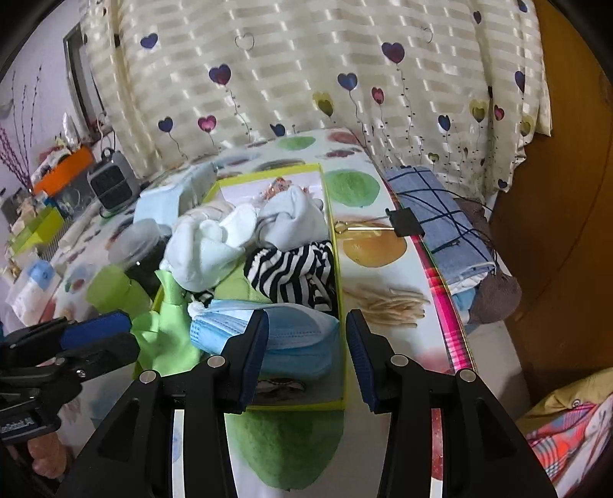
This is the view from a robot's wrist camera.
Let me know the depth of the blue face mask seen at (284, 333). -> About 11.7 cm.
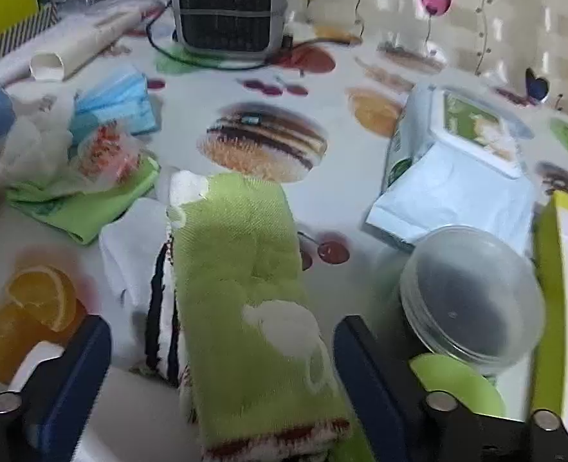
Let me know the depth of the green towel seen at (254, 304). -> About 12.7 cm.
